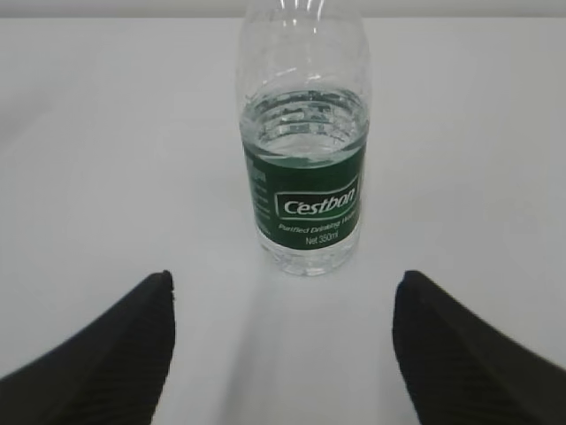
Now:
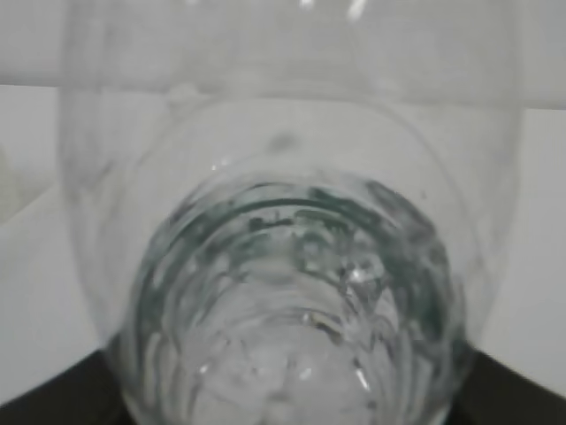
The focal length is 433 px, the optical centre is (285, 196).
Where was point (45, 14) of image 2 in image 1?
out of view
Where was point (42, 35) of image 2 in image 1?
out of view
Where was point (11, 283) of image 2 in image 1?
out of view
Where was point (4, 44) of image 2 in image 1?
out of view
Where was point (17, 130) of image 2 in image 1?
out of view
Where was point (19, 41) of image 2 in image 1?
out of view
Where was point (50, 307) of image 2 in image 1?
out of view
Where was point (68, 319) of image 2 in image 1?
out of view
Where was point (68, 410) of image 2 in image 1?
on the gripper
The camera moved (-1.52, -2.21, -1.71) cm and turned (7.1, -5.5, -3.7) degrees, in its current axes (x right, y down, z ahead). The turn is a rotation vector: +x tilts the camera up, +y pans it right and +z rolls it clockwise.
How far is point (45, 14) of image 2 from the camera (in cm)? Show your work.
In image 1: out of view, so can't triangulate
Depth by eye ≈ 51.4 cm
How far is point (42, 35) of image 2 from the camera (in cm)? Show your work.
In image 1: out of view, so can't triangulate
Depth by eye ≈ 53.2 cm
